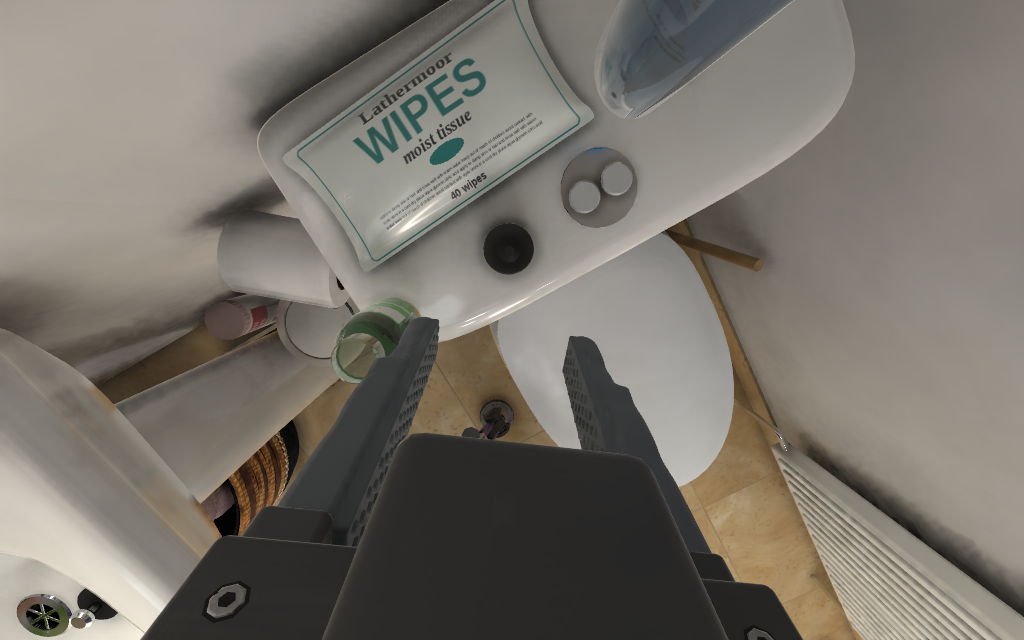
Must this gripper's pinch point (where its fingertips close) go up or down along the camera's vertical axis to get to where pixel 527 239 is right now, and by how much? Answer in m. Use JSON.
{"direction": "up", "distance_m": 0.062}

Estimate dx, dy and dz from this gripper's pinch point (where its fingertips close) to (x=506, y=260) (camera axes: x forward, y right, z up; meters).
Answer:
(0.075, 0.001, 0.046)

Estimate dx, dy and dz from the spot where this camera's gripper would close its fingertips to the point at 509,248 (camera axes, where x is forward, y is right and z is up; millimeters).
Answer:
(71, 2, 53)

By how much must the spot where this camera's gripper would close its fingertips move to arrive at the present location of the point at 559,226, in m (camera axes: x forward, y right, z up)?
(0.107, 0.036, 0.074)

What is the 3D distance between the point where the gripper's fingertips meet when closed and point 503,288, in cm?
12.0

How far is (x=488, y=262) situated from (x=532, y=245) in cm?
3.0

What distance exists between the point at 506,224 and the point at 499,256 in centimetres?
2.7

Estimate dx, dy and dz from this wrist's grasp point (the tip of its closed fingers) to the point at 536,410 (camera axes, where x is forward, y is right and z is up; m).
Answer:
(0.518, 0.045, -0.143)

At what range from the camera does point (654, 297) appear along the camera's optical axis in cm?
64.3

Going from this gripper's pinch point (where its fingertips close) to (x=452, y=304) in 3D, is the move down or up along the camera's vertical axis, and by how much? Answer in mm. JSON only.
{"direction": "up", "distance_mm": 21}

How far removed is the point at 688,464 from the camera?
713 millimetres

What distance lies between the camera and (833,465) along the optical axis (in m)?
0.884

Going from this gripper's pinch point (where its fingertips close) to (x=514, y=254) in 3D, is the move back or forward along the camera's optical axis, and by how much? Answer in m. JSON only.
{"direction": "forward", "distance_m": 0.072}

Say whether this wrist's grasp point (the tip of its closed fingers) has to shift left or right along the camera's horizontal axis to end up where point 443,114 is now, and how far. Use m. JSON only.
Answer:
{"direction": "left", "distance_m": 0.035}

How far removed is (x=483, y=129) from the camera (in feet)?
0.770

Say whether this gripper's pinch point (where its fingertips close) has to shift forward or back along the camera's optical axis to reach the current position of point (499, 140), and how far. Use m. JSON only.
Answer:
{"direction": "forward", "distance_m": 0.071}

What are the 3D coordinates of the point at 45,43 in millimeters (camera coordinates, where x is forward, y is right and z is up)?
(152, -175, 103)

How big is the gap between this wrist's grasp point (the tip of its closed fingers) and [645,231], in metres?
0.164

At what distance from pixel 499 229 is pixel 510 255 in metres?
0.027

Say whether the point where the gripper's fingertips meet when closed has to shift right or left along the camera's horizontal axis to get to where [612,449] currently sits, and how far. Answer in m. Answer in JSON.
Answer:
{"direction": "right", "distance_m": 0.029}
